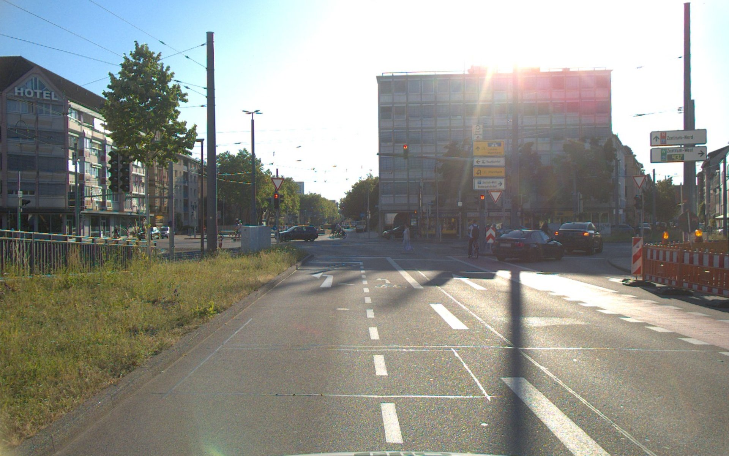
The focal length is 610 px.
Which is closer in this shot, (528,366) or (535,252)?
(528,366)

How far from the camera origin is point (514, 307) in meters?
11.7

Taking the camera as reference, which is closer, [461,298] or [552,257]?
[461,298]

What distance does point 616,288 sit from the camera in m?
15.9

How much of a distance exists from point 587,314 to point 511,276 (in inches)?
322

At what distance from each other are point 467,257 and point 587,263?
5.70 metres

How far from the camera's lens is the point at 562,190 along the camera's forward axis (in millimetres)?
71318

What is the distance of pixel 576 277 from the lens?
1906cm

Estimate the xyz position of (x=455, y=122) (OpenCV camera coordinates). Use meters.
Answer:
(10.74, -12.31, 77.51)

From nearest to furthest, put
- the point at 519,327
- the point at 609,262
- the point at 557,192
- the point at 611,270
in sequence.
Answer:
the point at 519,327 < the point at 611,270 < the point at 609,262 < the point at 557,192

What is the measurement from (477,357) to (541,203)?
7306 cm

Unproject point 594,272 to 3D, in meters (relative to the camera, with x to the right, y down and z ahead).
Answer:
(7.73, 1.58, 21.23)

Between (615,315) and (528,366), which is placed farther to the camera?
(615,315)

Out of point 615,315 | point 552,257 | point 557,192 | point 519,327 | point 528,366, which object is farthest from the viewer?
point 557,192

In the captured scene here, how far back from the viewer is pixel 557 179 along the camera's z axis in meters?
72.8

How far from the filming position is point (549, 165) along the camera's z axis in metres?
69.8

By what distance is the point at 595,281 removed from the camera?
58.8 ft

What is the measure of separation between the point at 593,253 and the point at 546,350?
26580mm

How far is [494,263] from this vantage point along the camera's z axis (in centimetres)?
2504

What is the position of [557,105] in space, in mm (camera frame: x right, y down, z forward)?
(23427, -14149, 76813)

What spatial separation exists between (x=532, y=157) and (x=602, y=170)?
26.0 ft

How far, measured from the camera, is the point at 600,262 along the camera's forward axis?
86.4 ft

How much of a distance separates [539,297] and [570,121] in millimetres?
68381
